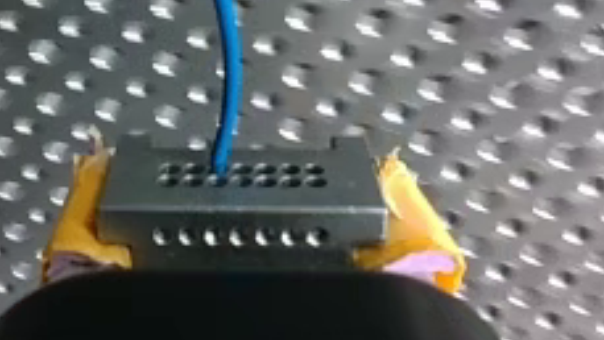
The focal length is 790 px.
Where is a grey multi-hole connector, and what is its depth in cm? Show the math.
Position in the image: (283, 214)
Edge pixels: (101, 202), (383, 202)
Size in the image = 383 − 101 = 282 px
Real size ≈ 4.0 cm
Depth = focal length × real size / size in the image = 790 × 4.0 / 282 = 11.2 cm
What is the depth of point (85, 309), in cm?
7.7
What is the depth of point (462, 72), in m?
0.228
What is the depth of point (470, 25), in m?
0.219
